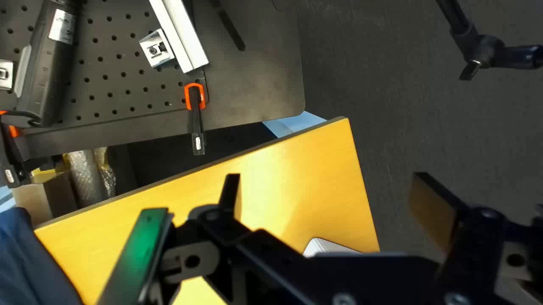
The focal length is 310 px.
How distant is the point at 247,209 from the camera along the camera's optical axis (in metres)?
0.576

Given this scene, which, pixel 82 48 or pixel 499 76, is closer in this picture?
pixel 82 48

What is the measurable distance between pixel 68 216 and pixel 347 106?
118.6 centimetres

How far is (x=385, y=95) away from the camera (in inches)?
57.31

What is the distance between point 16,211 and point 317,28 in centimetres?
120.3

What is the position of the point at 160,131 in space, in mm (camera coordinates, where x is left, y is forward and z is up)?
(180, 498, 37)

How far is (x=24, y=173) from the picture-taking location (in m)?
0.445

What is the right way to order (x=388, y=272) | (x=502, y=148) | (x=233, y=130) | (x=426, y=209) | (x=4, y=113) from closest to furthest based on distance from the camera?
(x=388, y=272), (x=426, y=209), (x=4, y=113), (x=233, y=130), (x=502, y=148)

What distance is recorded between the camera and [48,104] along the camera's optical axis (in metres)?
0.414

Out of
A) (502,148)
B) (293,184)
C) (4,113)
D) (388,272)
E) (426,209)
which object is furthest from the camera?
(502,148)

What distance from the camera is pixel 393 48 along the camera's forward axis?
4.633 feet

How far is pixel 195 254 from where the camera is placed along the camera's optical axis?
10.9cm

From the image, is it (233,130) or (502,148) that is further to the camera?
(502,148)

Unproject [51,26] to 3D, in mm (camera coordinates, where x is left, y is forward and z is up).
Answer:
(284, 401, 164)

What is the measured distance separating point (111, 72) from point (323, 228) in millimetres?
458

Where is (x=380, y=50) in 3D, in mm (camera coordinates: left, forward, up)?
(-486, 1404, 469)

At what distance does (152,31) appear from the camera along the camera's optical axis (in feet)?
1.495

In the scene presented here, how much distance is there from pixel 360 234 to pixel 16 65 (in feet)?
2.097

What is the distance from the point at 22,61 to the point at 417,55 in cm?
147.1

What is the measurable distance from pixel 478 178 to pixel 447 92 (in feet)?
1.680

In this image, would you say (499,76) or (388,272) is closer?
(388,272)

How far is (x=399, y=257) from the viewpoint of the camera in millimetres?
96

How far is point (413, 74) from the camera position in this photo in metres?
1.457
